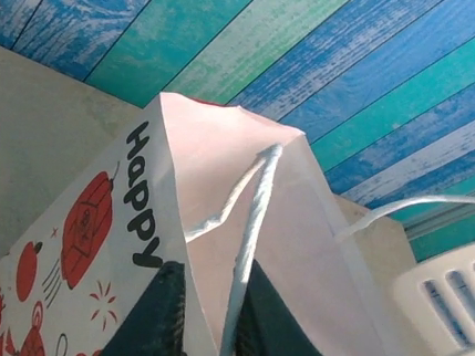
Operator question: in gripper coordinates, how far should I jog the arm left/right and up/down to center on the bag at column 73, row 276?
Left: 68 millimetres, down: 91 millimetres

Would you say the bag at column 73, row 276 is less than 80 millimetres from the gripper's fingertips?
No

